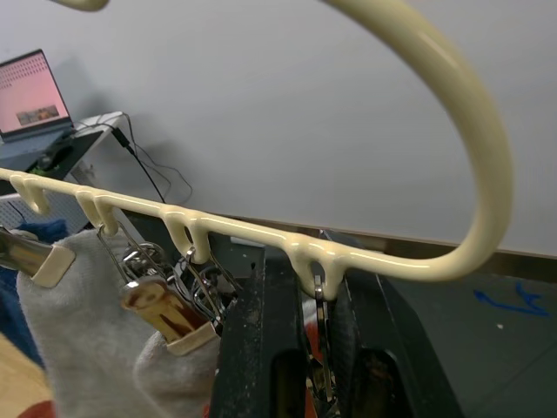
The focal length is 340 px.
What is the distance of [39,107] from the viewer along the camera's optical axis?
1005mm

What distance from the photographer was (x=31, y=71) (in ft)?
3.151

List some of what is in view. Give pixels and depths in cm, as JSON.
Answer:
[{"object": "end clip", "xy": [320, 327], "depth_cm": 7.9}]

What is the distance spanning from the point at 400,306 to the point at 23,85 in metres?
1.258

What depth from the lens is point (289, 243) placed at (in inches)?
3.00

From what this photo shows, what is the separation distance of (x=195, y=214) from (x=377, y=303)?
49 mm

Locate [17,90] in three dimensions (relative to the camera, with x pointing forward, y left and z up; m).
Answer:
(0.996, 0.777, 0.347)

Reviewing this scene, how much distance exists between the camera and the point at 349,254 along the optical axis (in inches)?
2.83

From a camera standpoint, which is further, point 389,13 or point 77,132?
point 77,132

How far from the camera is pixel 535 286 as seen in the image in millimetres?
894

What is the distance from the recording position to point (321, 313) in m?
0.080

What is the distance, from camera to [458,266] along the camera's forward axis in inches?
2.55

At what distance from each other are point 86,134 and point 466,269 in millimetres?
1083

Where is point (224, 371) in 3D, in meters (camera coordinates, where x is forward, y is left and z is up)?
(0.057, 0.009, -0.028)

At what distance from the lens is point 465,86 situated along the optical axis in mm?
53

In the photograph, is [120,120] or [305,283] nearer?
[305,283]

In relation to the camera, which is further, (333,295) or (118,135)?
(118,135)
